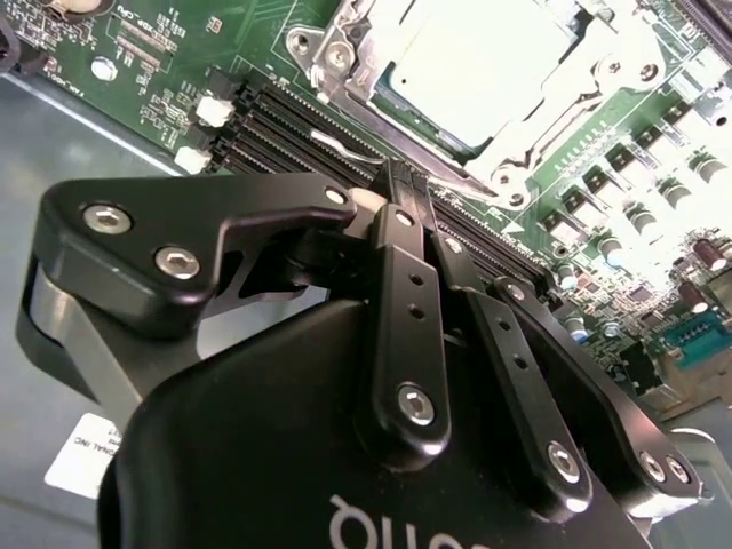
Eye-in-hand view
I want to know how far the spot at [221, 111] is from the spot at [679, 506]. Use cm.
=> 15.5 cm
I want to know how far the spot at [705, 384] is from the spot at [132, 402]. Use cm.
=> 22.4 cm
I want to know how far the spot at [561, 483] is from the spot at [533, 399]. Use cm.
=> 1.7 cm
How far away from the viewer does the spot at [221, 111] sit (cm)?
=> 14.4 cm
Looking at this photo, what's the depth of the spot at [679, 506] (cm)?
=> 8.7 cm
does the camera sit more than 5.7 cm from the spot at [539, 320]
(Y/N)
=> Y
